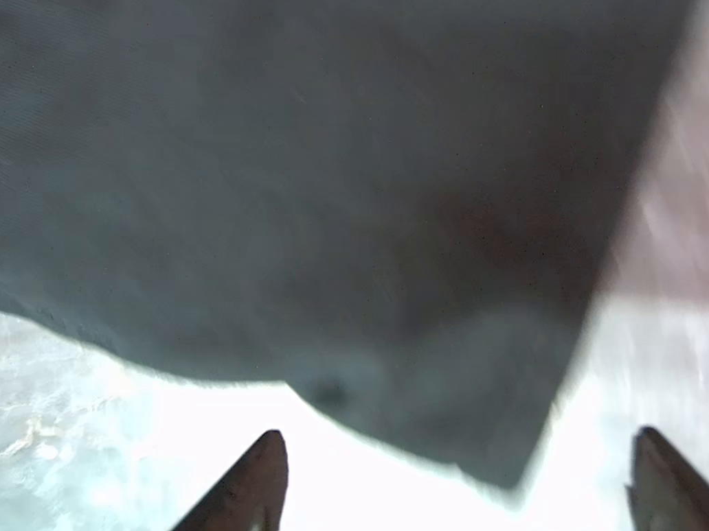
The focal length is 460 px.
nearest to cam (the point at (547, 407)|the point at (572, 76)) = The point at (572, 76)
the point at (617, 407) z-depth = 15.9 centimetres
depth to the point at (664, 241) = 14.3 centimetres
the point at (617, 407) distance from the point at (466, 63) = 12.8 centimetres
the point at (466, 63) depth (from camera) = 14.9 centimetres
